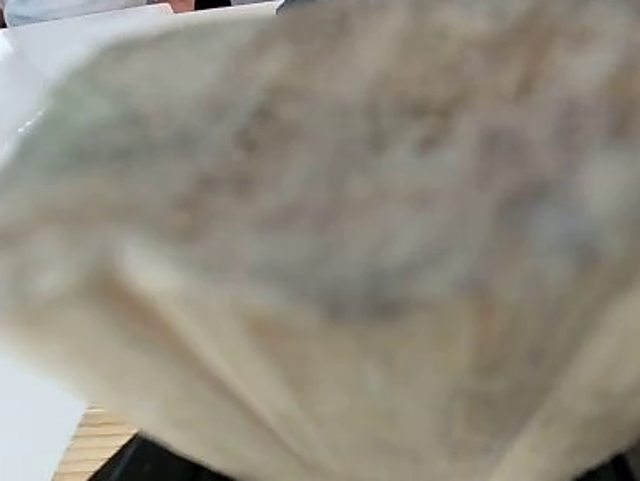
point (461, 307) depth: 44 mm
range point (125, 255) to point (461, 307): 34 mm
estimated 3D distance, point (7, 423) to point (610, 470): 340 mm
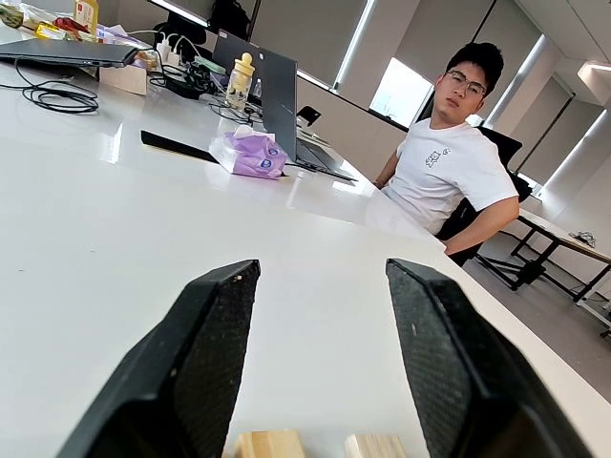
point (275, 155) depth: 590 mm
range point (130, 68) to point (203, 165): 382 mm
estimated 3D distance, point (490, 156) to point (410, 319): 1146 mm
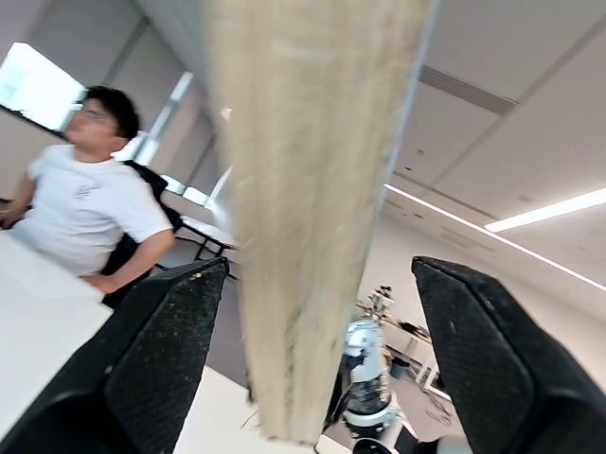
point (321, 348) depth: 121 mm
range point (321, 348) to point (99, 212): 1247 mm
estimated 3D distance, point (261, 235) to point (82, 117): 1265 mm
